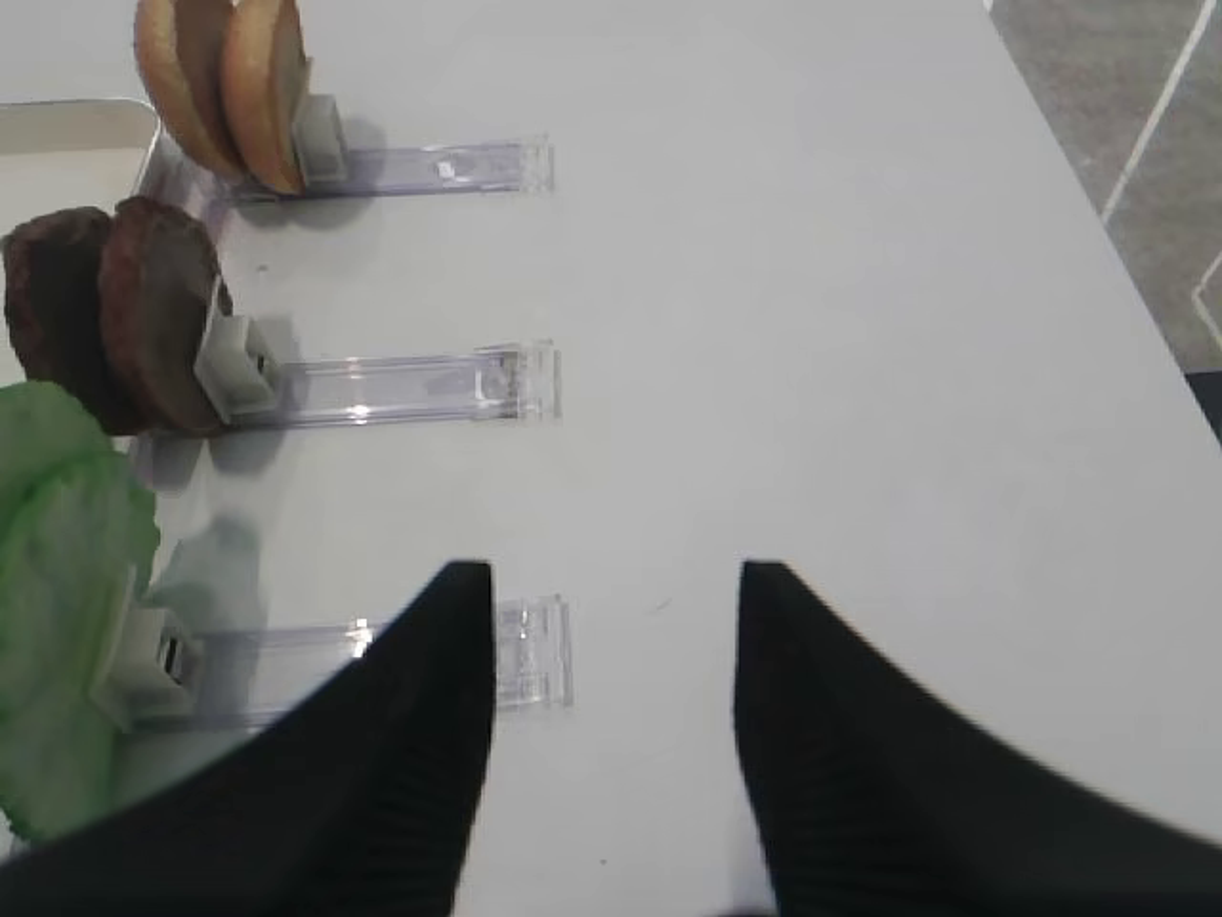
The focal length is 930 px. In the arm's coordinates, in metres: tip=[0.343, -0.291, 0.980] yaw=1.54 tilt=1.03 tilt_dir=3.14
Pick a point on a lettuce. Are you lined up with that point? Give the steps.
Lettuce: at (67, 593)
Going straight down, the gripper lands: below the image
Offset right in the image: about -0.160 m
Offset up in the image: about 0.070 m
Image right, in the arm's axes = (cos(yaw), sin(yaw)) = (cos(1.54), sin(1.54)) = (0.031, 1.000)
Image up, in the arm's axes = (-sin(yaw), cos(yaw)) = (-1.000, 0.031)
Move = offset right * image right + offset up * image up = -0.160 * (0.031, 1.000) + 0.070 * (-1.000, 0.031) = (-0.075, -0.158) m
Target = tip + move = (0.343, -0.291) + (-0.075, -0.158) = (0.268, -0.449) m
Distance to move = sqrt((-0.075)^2 + (-0.158)^2) = 0.175 m
Lined up (within 0.02 m)? 0.175 >= 0.02, so no
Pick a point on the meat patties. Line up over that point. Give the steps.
Meat patties: at (115, 316)
Going straight down, the gripper lands: below the image
Offset right in the image: about -0.174 m
Offset up in the image: about 0.170 m
Image right, in the arm's axes = (cos(yaw), sin(yaw)) = (cos(1.54), sin(1.54)) = (0.031, 1.000)
Image up, in the arm's axes = (-sin(yaw), cos(yaw)) = (-1.000, 0.031)
Move = offset right * image right + offset up * image up = -0.174 * (0.031, 1.000) + 0.170 * (-1.000, 0.031) = (-0.175, -0.169) m
Target = tip + move = (0.343, -0.291) + (-0.175, -0.169) = (0.168, -0.460) m
Distance to move = sqrt((-0.175)^2 + (-0.169)^2) = 0.243 m
Lined up already (within 0.02 m)? 0.243 >= 0.02, so no
